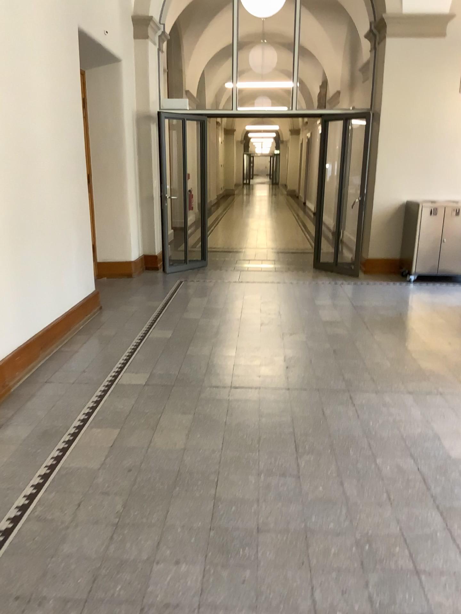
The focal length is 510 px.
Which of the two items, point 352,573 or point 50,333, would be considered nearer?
point 352,573

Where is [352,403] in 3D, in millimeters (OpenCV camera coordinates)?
(787, 656, 3271)

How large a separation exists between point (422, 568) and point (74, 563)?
4.34 ft

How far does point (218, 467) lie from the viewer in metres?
2.59

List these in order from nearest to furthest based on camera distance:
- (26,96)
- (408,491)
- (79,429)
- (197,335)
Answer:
(408,491) → (79,429) → (26,96) → (197,335)

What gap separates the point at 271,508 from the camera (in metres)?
2.28

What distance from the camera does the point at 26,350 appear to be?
12.2 feet

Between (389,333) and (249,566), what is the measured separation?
3017 millimetres

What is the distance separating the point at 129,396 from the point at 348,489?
157 cm

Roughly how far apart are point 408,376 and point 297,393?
88 centimetres

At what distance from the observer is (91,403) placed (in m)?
3.25

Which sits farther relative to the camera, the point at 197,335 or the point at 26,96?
the point at 197,335

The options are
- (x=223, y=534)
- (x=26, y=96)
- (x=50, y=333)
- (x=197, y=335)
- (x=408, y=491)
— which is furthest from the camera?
(x=197, y=335)

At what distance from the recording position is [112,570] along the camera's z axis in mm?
1929

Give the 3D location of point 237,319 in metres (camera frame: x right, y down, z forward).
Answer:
(0.08, 0.18, 4.97)

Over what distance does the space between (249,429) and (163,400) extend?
66 cm

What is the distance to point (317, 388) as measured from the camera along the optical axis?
11.4 ft

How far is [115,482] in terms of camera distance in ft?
8.09

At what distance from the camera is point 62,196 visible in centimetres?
436

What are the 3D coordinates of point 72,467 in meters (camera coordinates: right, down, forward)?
(-0.79, 0.84, 2.57)

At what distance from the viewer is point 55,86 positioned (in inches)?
165

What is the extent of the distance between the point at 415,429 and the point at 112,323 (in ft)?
9.52

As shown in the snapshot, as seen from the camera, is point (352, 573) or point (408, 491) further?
point (408, 491)
